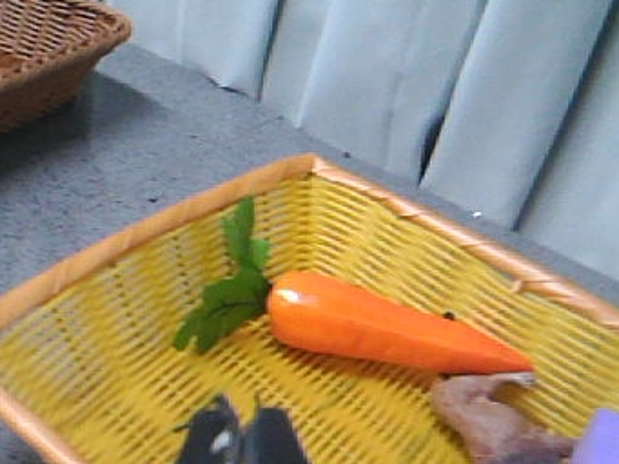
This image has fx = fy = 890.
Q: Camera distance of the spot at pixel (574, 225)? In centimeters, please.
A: 66.2 cm
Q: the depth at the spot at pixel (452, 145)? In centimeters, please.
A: 66.2 cm
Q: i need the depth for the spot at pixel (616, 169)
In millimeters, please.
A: 635 mm
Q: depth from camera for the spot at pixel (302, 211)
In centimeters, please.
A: 53.4 cm
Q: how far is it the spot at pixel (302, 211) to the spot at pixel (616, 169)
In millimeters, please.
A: 239 mm
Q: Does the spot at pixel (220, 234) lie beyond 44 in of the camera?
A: No
